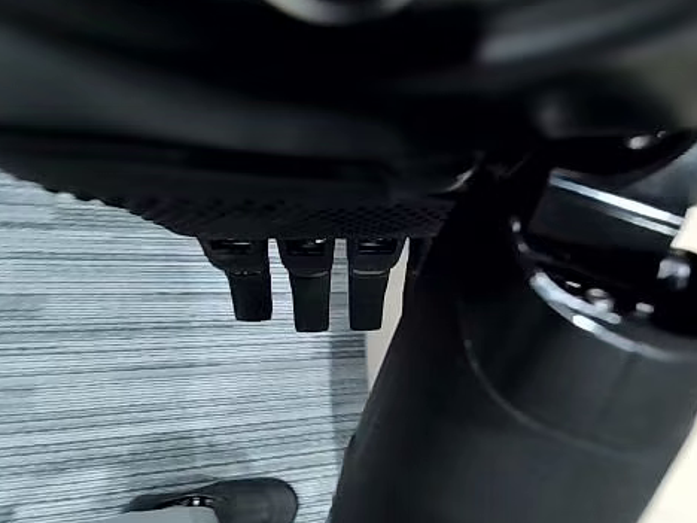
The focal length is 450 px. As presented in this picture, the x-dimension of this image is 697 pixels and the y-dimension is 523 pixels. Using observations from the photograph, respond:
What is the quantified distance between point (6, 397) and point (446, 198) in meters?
0.649

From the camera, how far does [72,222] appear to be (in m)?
0.610

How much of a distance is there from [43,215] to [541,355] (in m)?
0.696

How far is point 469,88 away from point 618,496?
0.058m

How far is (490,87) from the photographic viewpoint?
0.053 metres

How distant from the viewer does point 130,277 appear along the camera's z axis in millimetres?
608

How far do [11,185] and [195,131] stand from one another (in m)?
0.694

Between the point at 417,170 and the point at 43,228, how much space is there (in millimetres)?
672

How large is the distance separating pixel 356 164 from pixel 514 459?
0.155 ft

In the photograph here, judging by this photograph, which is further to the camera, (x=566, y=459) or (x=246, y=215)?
(x=246, y=215)

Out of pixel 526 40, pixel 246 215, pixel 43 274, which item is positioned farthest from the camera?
pixel 43 274

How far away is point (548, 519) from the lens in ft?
0.206

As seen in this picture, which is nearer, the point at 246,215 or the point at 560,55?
the point at 560,55

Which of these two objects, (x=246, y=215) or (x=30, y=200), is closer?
(x=246, y=215)

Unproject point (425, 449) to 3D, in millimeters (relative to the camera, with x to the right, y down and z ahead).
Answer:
(12, 29, 69)

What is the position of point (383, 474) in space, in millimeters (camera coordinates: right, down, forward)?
(6, 36, 75)

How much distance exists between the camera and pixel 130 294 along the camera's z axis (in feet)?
1.976

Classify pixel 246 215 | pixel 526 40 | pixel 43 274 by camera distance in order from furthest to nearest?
pixel 43 274
pixel 246 215
pixel 526 40

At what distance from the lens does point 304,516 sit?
57.4 cm

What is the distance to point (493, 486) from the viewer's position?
0.209 feet

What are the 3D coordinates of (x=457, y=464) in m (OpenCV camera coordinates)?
(0.016, 0.030, 0.065)

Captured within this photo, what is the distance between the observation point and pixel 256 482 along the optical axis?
0.463 m

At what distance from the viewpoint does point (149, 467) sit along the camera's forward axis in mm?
549
